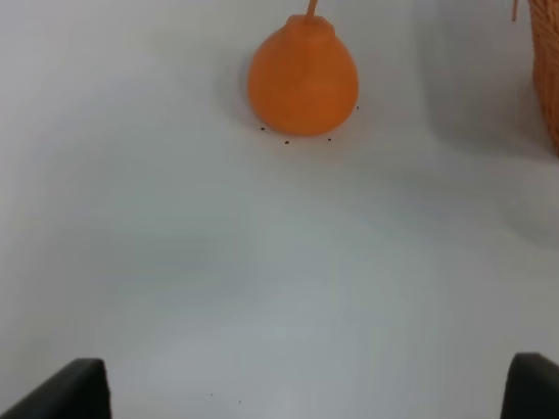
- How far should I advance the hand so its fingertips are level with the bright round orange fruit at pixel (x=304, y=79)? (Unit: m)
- That'd be 0.344 m.
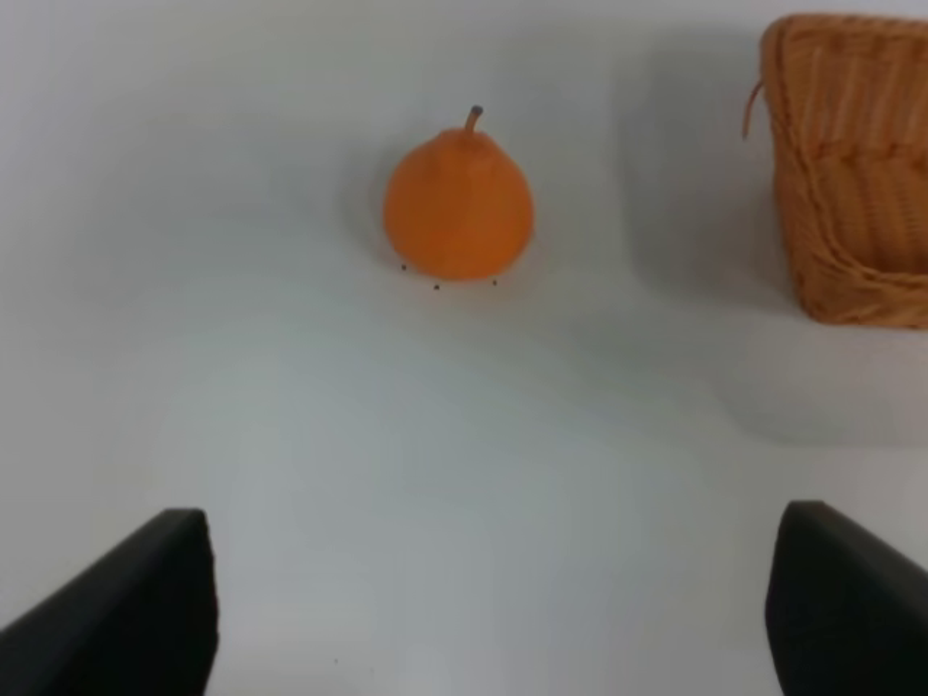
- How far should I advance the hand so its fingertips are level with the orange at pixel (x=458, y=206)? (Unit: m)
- That'd be 0.342 m.
